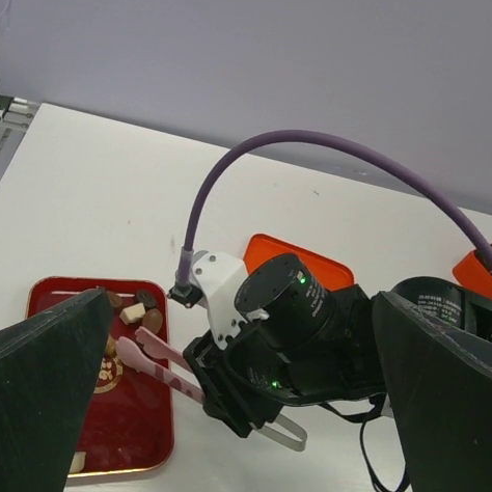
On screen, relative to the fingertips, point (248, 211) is higher.
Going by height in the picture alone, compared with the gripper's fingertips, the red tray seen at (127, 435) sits lower.
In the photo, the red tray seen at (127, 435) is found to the left of the gripper.
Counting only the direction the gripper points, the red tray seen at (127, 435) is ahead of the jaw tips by 6.8 cm.
